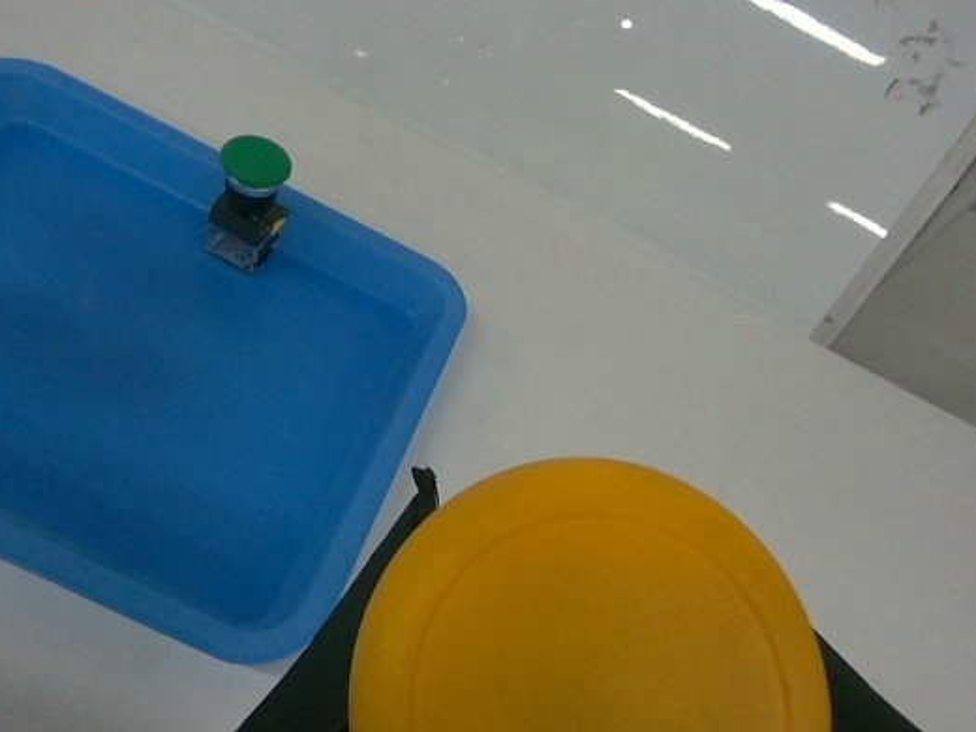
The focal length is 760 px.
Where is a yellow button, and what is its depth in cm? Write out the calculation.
Location: (594, 627)
Edges: (363, 618), (808, 618)
Span in the image = 808 - 363 = 445 px
True span: about 3.9 cm
Depth = focal length * true span / span in the image = 760 * 3.9 / 445 = 6.7 cm
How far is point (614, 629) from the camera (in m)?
0.063
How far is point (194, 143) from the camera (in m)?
0.456
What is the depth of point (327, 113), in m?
0.575
